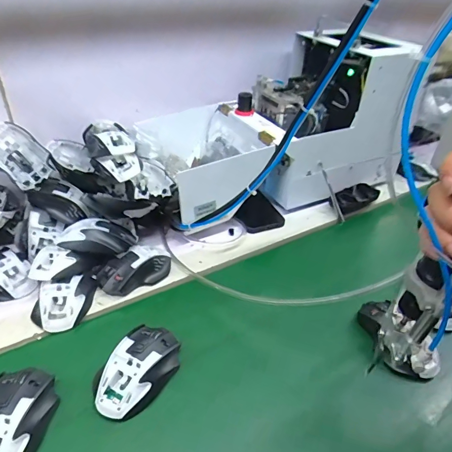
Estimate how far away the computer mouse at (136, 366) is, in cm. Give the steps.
Endpoints: (168, 330), (102, 416)
Real span ≈ 12.8 cm
Apparent span = √((168 − 102)² + (416 − 330)²) = 108 px
Focal length ≈ 370 px
Distance from the camera = focal length × real span / apparent span = 370 × 12.8 / 108 = 43.9 cm
